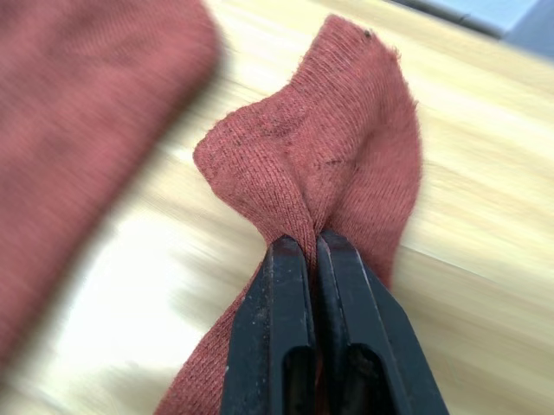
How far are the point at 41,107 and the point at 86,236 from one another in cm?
4.7

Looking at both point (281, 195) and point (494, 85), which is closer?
point (281, 195)

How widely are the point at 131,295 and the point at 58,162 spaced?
49 millimetres

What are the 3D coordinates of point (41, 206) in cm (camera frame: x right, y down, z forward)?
(-7.4, 0.0, 10.5)

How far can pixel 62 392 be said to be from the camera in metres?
0.096

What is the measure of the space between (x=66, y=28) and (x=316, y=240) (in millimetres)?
119

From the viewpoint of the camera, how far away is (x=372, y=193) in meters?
0.106

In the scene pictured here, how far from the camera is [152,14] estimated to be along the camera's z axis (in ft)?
0.416

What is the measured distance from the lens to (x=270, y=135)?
0.105m

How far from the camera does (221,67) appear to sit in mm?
128

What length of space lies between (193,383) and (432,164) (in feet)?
0.336

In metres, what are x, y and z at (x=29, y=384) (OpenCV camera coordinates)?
(-0.071, 0.052, 0.097)

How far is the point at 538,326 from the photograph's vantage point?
10.9cm

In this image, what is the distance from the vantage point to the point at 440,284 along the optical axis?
0.111m

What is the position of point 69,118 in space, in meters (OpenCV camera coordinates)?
(-0.069, -0.029, 0.112)

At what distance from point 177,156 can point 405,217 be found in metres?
0.080

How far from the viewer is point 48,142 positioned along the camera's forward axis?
110mm

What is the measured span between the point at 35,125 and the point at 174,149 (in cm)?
4.5

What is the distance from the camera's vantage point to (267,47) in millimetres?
131
